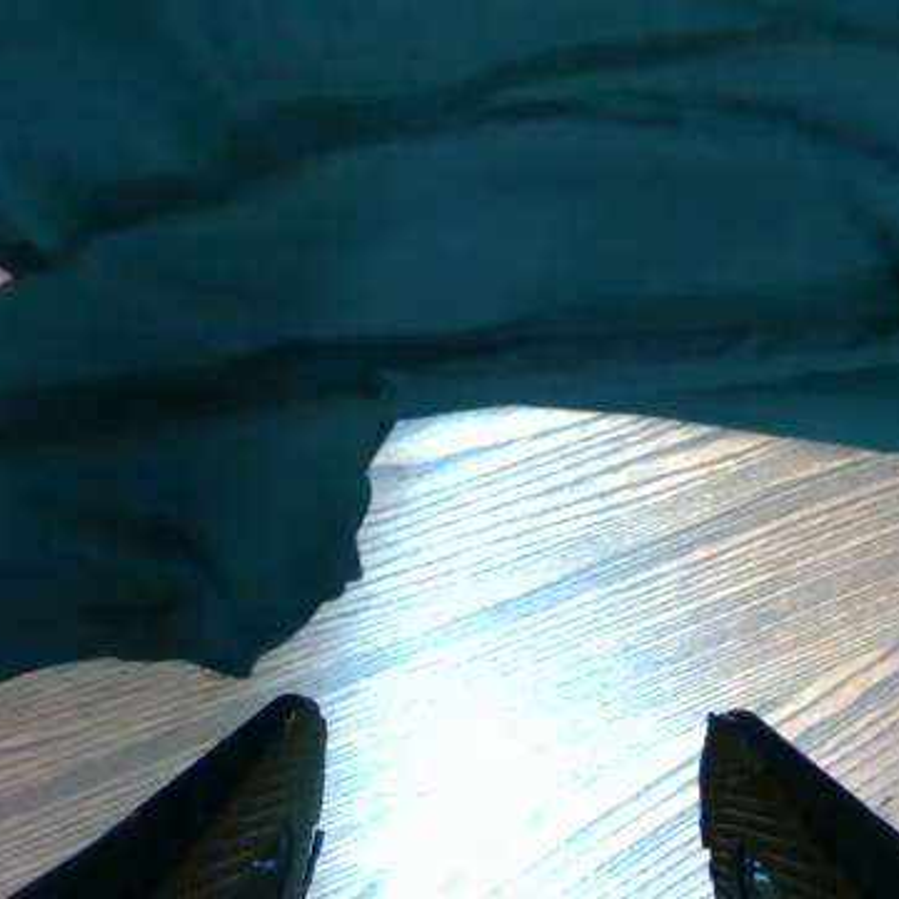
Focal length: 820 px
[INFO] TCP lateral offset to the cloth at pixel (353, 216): Left 5.4 cm.
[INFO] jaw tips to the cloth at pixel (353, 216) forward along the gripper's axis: 20.3 cm.
